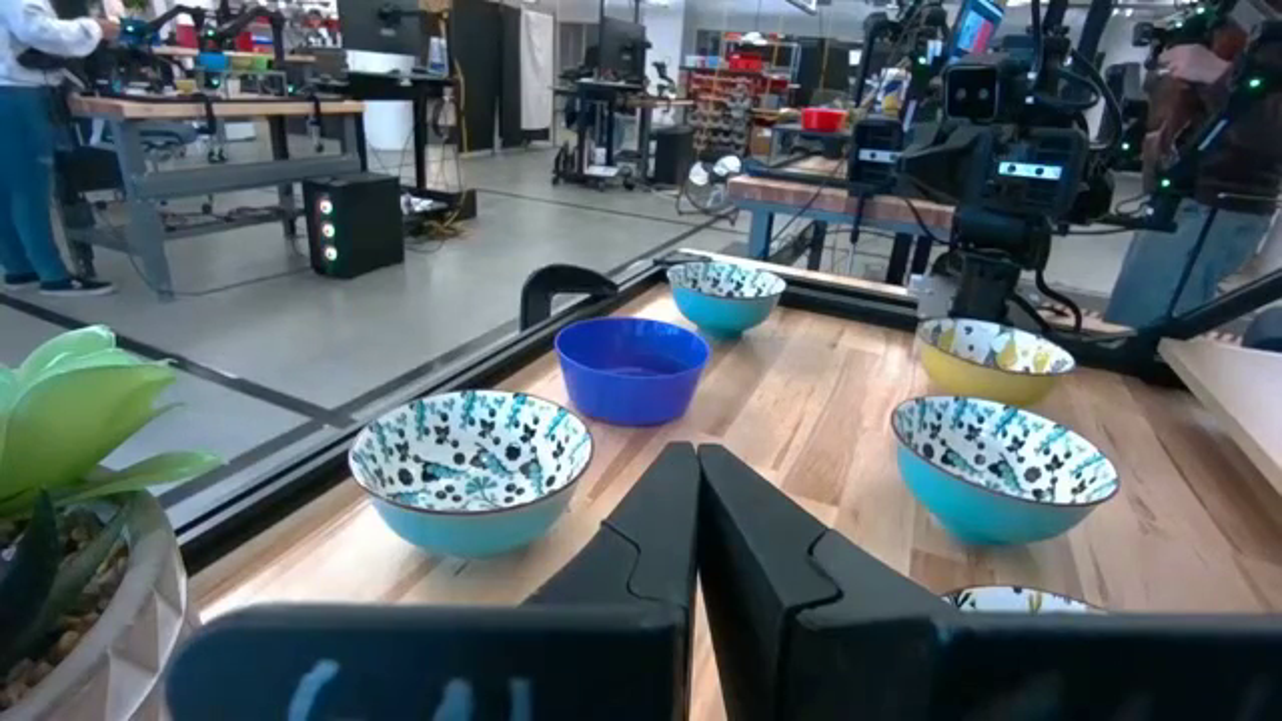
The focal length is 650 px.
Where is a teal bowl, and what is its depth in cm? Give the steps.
Position in the image: (718, 307)
Endpoints: (676, 299), (778, 299)
Size in the image = 778 - 676 = 102 px
True size ≈ 9.8 cm
Depth = focal length · true size / size in the image = 650 · 9.8 / 102 = 62.5 cm
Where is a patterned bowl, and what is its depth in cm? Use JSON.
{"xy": [469, 461], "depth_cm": 37.9}
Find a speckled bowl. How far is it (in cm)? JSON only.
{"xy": [1034, 597], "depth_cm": 29.0}
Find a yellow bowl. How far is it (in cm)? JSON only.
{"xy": [998, 349], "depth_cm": 57.2}
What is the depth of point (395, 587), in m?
0.304
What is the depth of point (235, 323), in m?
2.771
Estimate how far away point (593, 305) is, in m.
0.667
